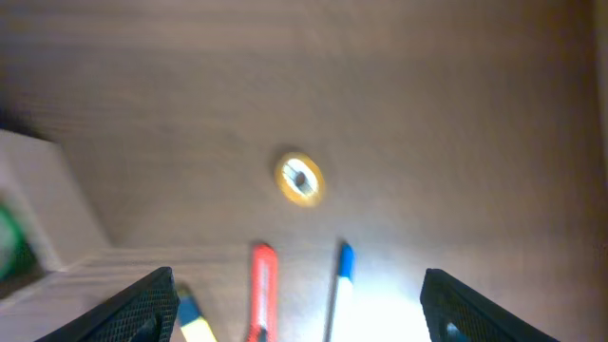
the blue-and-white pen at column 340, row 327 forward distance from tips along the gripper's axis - 191 millimeters
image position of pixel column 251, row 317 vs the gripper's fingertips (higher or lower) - lower
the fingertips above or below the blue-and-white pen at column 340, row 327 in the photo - above
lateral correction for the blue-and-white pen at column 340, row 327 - right
